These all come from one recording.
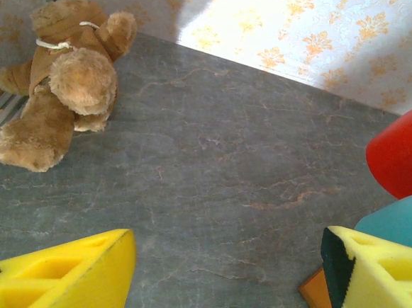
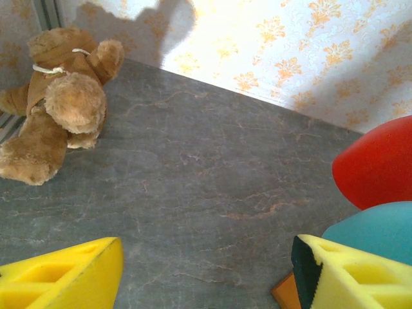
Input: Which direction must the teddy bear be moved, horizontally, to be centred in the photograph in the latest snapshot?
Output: Right
